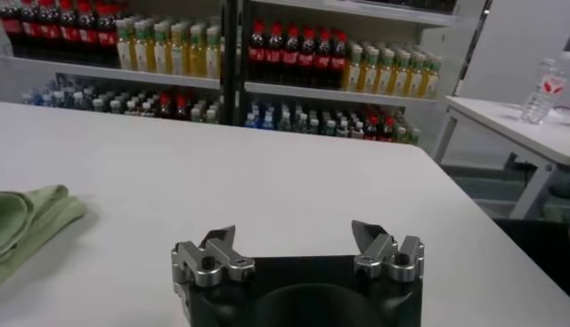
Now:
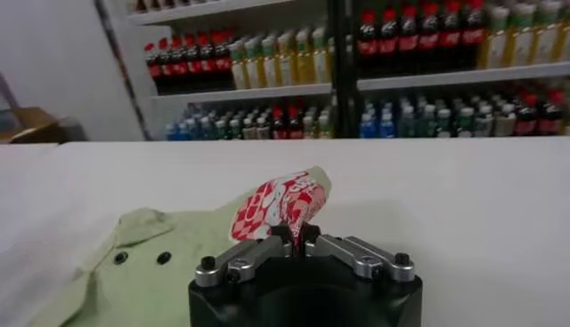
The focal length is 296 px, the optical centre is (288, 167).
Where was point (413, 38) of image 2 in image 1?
[294, 54]
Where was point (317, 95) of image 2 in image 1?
[207, 89]
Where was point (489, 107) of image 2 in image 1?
[346, 122]
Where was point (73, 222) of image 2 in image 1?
out of view
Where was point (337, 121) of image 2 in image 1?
[224, 117]
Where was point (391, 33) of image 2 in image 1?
[277, 45]
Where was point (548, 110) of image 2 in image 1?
[385, 130]
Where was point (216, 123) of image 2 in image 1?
[93, 101]
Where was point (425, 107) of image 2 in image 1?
[300, 115]
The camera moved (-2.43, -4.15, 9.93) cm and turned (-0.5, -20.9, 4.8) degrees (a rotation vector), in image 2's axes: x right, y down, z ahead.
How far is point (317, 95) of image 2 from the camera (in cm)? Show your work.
Match in image 1: (207, 89)
Lens distortion: small
With the camera's turn undone = (207, 89) rotated by (0.5, 20.9, -4.8) degrees = (311, 91)
Shift in x = 311 - 317 = -6 px, too small to triangulate
Depth ≈ 145.8 cm
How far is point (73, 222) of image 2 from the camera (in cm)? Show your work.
Match in image 1: out of view, so can't triangulate
Depth ≈ 43.0 cm
